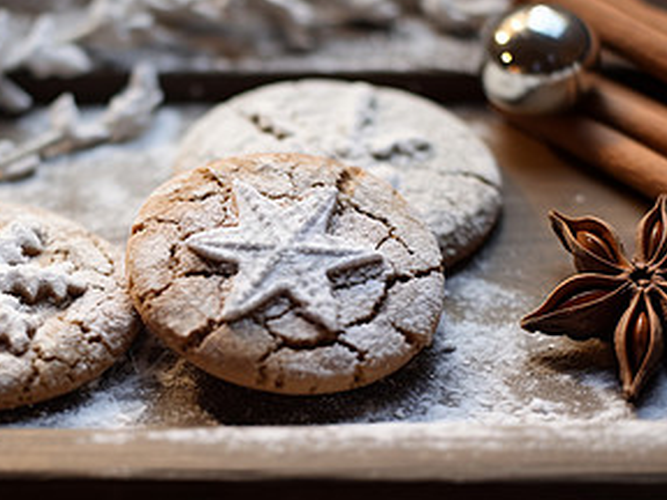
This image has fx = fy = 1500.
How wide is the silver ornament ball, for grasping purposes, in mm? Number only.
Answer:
24
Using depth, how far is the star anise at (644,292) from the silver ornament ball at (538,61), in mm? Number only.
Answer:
60
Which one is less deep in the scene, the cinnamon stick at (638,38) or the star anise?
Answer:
star anise
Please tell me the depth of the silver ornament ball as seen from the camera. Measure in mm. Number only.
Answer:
300
